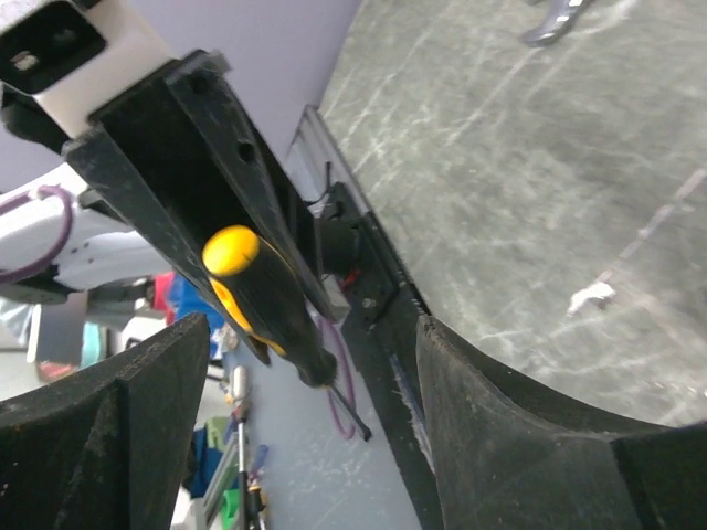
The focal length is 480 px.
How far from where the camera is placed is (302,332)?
0.631 feet

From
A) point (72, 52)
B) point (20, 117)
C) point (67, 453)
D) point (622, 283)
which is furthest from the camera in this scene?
point (622, 283)

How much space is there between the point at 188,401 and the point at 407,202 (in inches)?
15.50

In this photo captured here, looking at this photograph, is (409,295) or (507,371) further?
(409,295)

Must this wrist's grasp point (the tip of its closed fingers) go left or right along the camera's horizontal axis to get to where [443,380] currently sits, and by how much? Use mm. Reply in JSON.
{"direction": "right", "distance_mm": 34}

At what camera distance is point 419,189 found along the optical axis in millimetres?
476

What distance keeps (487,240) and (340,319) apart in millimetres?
238

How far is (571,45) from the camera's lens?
0.34 meters

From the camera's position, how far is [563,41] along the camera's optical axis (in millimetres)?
342

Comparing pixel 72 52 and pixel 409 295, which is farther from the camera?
pixel 409 295

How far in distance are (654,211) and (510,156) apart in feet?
0.40

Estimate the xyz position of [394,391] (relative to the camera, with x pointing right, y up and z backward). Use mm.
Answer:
(40, -123, -468)

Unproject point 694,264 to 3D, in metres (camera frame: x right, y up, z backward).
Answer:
(0.178, 0.000, -0.257)

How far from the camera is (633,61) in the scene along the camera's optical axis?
296 mm

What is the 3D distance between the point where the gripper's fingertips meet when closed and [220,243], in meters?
0.05

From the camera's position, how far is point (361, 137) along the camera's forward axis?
1.928 feet

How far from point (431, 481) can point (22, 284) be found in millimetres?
431

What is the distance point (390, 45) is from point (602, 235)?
0.36m

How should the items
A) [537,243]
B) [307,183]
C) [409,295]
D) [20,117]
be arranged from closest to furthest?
[20,117] → [537,243] → [409,295] → [307,183]

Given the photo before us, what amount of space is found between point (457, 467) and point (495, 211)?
0.31 meters

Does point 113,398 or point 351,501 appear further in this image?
point 351,501

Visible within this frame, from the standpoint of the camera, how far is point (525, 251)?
1.164ft

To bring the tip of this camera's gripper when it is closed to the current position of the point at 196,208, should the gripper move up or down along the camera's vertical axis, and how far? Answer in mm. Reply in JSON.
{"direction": "up", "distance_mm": 44}

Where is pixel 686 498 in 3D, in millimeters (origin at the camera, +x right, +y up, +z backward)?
(28, -20, -41)

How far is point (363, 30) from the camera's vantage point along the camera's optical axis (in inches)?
24.04

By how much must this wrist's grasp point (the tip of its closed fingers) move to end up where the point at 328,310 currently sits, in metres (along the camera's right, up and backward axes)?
(0.002, -0.002, -0.057)

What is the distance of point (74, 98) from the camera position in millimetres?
192
